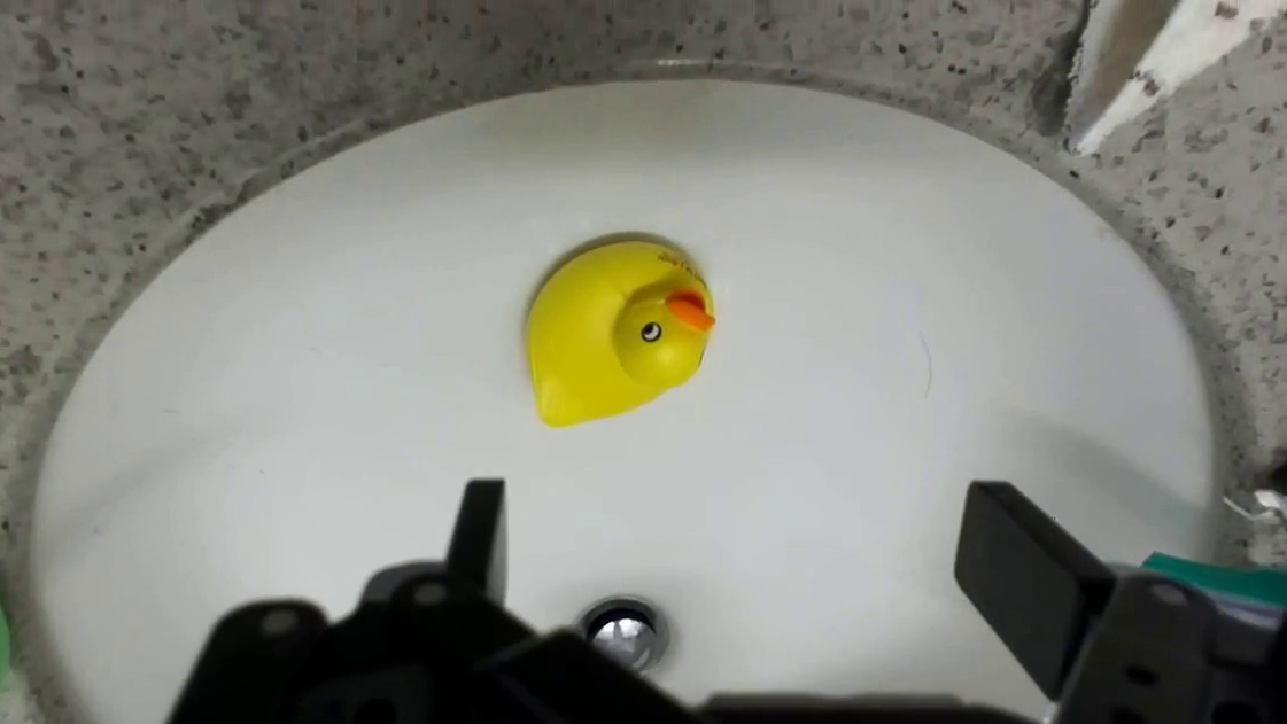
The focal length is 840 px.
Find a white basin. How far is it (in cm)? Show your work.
Location: (951, 348)
Edge pixels: (47, 453), (1200, 372)
Apparent size = √((1200 − 47)² + (453 − 372)²) = 1156 px
Real size ≈ 36.9 cm
Depth = focal length × real size ÷ apparent size = 840 × 36.9 ÷ 1156 = 26.8 cm
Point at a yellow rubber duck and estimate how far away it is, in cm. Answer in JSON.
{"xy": [619, 322], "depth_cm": 26.3}
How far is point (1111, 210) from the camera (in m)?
0.250
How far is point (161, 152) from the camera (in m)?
0.224
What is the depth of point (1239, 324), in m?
0.264
